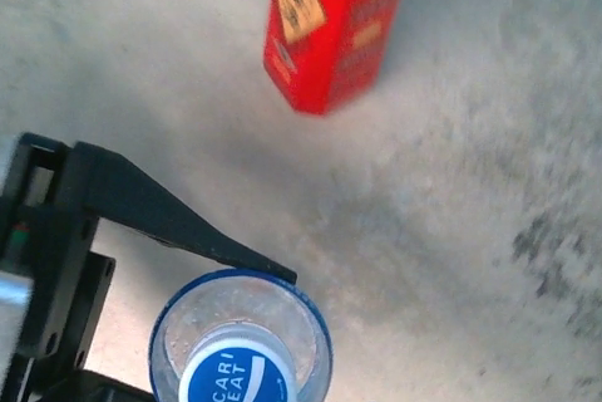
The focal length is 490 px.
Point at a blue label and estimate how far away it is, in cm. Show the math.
Location: (237, 388)
Endpoints: (187, 396), (286, 396)
Size in the image = 286 − 187 = 99 px
Real size ≈ 2.5 cm
Distance = focal length × real size ÷ size in the image = 490 × 2.5 ÷ 99 = 12.4 cm
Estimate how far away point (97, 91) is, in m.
0.33
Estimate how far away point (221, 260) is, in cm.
17.1
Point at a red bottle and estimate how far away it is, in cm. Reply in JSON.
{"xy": [330, 24], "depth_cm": 22.3}
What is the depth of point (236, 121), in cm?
31.8
